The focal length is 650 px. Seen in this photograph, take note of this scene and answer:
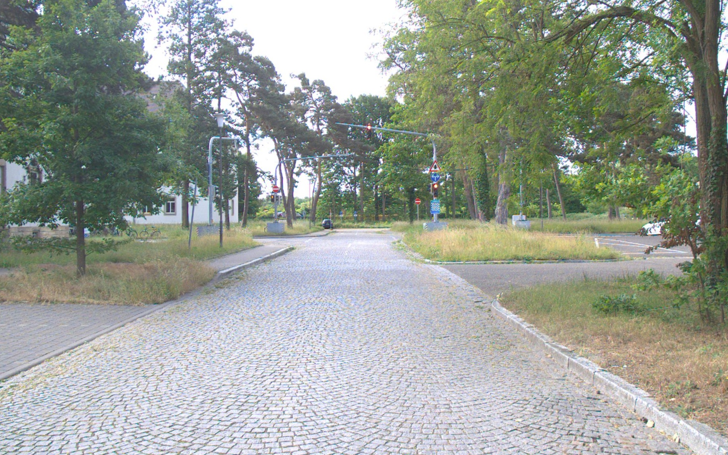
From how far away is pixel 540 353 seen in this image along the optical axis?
7.84 meters

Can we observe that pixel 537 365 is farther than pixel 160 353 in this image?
No

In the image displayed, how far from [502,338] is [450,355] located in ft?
5.11

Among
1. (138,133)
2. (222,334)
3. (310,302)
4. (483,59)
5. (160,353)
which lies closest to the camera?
(160,353)

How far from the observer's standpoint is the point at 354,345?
7.94 metres

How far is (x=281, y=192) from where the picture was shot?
6303cm

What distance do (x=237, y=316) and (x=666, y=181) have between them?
6812mm

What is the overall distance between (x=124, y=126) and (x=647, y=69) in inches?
474

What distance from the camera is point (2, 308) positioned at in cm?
1218

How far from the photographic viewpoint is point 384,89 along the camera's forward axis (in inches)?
533

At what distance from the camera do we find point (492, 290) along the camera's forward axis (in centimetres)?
1430

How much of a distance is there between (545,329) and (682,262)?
1884mm

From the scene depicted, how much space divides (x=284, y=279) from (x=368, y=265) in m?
4.68

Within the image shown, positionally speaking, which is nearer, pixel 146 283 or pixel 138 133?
pixel 146 283

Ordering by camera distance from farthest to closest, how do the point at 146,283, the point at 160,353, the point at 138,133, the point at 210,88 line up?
the point at 210,88 > the point at 138,133 > the point at 146,283 > the point at 160,353

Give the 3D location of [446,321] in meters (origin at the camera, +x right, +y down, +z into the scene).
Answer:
(1.24, 1.35, 9.88)

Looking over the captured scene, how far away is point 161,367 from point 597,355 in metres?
4.64

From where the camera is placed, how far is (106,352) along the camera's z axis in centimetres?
821

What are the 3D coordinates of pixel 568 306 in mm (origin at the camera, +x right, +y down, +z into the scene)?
(2838, 1044, 9025)

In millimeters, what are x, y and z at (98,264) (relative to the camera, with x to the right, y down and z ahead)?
(-6842, 913, 17026)

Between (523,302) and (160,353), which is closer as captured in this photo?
(160,353)

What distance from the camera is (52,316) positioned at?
11293 millimetres

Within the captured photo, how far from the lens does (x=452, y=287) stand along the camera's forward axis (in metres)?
15.1
